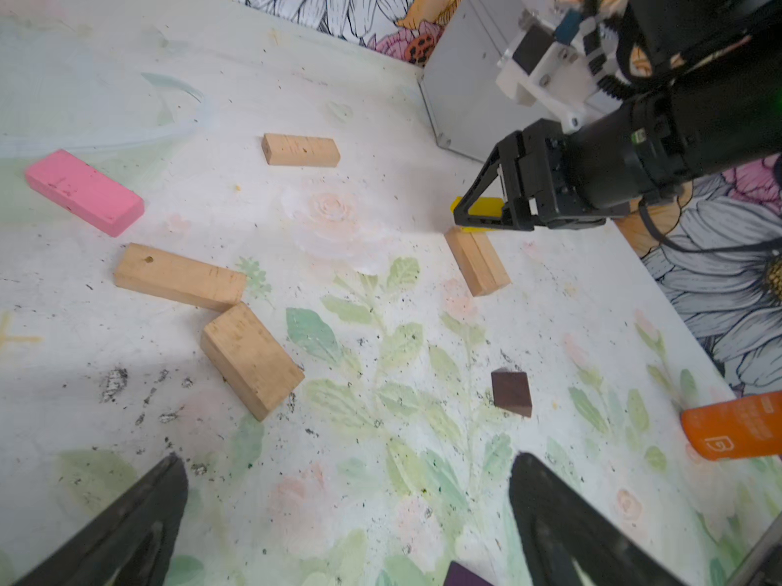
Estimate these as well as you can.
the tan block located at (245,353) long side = 0.060 m.
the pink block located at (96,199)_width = 0.031 m.
